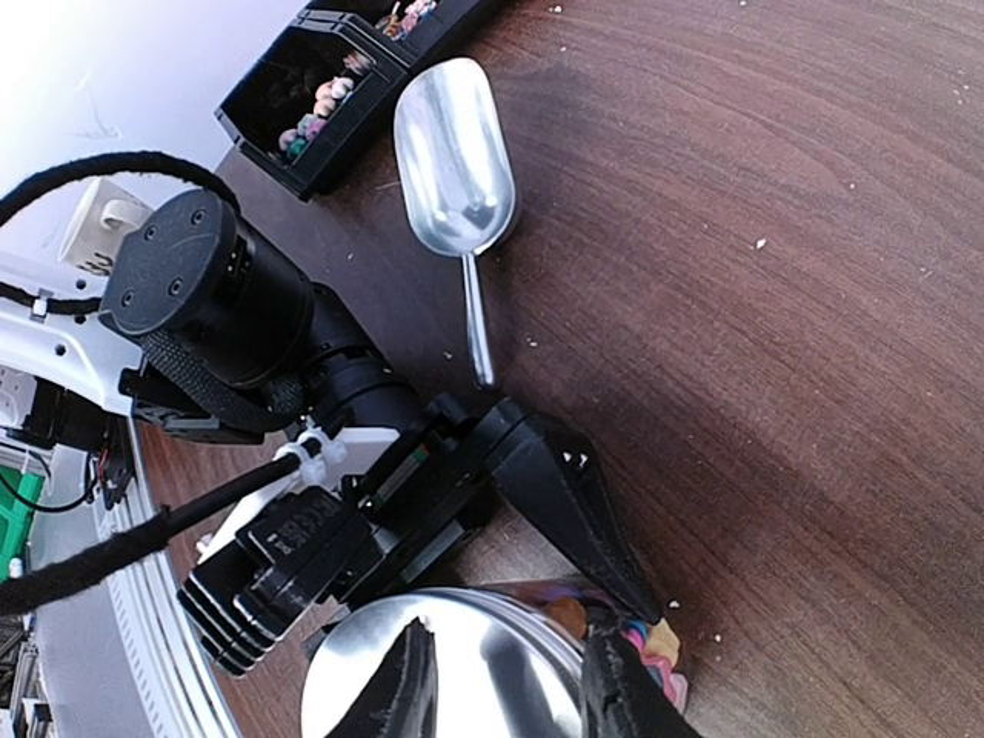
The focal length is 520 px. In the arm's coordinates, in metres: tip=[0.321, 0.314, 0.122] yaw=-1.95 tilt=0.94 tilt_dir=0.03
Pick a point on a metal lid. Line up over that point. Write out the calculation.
Metal lid: pixel (508, 668)
Where the gripper would land: (525, 641)
Offset right in the picture: about -0.004 m
Offset up in the picture: about -0.006 m
Picture right, in the arm's axes = (cos(yaw), sin(yaw)) = (cos(-1.95), sin(-1.95)) = (-0.370, -0.929)
Picture up, in the arm's axes = (-sin(yaw), cos(yaw)) = (0.929, -0.370)
Move = offset right * picture right + offset up * picture up = -0.004 * (-0.370, -0.929) + (-0.006) * (0.929, -0.370) = (-0.004, 0.006) m
New position = tip + move = (0.321, 0.314) + (-0.004, 0.006) = (0.317, 0.320) m
Length of the move = sqrt((-0.004)^2 + 0.006^2) = 0.007 m
Lined up to begin with (within 0.02 m)? 0.007 < 0.02, so yes
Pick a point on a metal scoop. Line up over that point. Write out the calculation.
Metal scoop: pixel (455, 176)
Where the gripper would land: (525, 641)
Offset right in the picture: about -0.060 m
Offset up in the picture: about 0.203 m
Picture right, in the arm's axes = (cos(yaw), sin(yaw)) = (cos(-1.95), sin(-1.95)) = (-0.370, -0.929)
Picture up, in the arm's axes = (-sin(yaw), cos(yaw)) = (0.929, -0.370)
Move = offset right * picture right + offset up * picture up = -0.060 * (-0.370, -0.929) + 0.203 * (0.929, -0.370) = (0.211, -0.019) m
New position = tip + move = (0.321, 0.314) + (0.211, -0.019) = (0.532, 0.295) m
Length of the move = sqrt(0.211^2 + (-0.019)^2) = 0.212 m
Lined up to begin with (within 0.02 m)? 0.212 >= 0.02, so no
